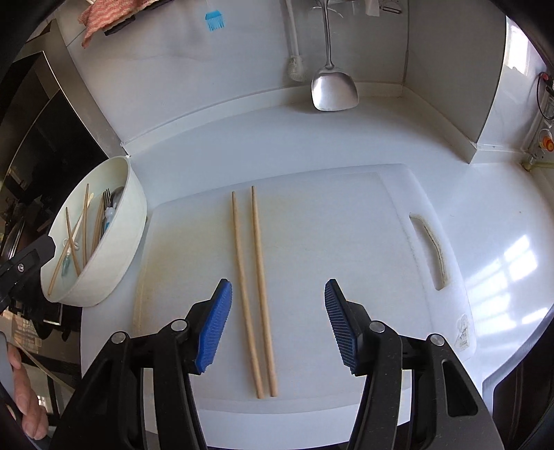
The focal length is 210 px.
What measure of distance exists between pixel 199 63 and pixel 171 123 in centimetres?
16.2

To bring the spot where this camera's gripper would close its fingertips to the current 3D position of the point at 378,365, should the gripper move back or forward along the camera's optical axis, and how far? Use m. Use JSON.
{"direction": "back", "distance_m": 0.075}

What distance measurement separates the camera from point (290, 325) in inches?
7.27

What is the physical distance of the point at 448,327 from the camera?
0.498 feet

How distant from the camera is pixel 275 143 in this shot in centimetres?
33.8

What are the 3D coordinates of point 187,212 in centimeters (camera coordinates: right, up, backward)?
(-12.7, 3.4, -27.8)

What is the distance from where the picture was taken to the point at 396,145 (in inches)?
11.82

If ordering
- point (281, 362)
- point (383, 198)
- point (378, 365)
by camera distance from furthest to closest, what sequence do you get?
point (383, 198) > point (281, 362) > point (378, 365)

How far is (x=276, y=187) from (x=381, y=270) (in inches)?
6.43

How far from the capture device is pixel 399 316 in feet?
0.56

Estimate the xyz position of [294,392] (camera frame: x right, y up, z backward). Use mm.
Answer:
(14, -140, -153)

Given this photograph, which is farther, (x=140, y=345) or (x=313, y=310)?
(x=313, y=310)

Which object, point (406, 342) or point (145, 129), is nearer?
point (406, 342)

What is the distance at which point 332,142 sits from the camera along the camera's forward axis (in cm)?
31.8

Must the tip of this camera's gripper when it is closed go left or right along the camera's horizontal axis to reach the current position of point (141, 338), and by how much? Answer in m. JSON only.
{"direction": "left", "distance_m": 0.058}

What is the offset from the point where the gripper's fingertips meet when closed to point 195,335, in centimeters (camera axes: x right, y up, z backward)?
(-3.3, -0.2, 5.8)

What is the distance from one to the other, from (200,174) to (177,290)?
0.648ft

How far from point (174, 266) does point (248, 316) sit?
11.6 cm

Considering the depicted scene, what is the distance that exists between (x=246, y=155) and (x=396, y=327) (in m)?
0.32

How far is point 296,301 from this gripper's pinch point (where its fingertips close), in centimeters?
7.3

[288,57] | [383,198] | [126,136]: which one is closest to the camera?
[383,198]

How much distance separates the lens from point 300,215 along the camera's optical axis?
245 millimetres

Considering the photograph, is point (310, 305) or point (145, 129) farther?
point (145, 129)

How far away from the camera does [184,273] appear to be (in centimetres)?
23.1

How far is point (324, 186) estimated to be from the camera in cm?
26.2

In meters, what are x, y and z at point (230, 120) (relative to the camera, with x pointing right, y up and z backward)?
(-0.106, 0.256, -0.413)

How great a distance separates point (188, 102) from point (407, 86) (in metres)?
0.54
